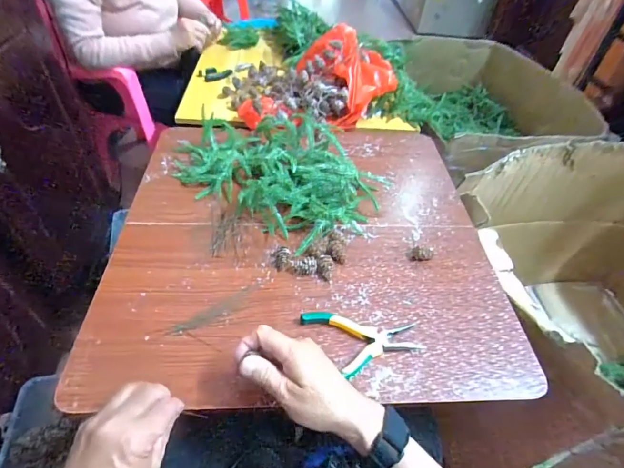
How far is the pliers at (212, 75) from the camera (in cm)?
103.1
